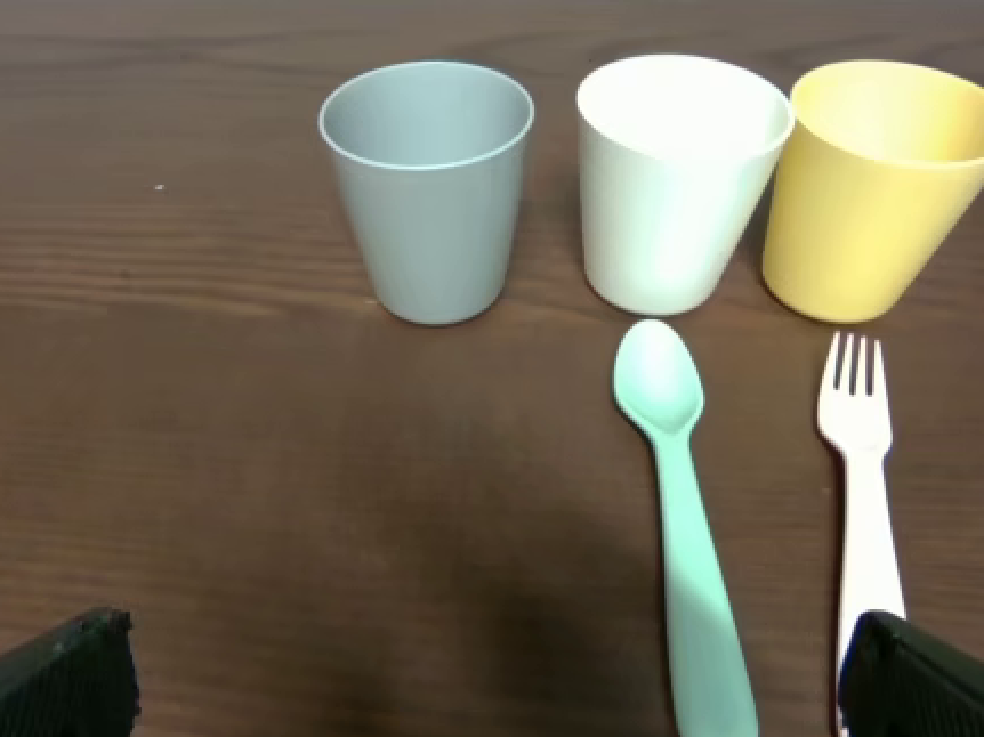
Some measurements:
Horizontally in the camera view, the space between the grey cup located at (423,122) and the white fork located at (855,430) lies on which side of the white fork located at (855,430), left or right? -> Left.
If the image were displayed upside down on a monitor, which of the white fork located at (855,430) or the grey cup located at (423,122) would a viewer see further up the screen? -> The white fork.
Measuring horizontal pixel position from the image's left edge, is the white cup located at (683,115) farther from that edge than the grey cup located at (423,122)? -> Yes.
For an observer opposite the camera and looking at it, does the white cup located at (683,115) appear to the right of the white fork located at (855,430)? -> Yes.
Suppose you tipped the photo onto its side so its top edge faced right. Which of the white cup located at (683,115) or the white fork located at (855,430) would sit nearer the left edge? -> The white fork.
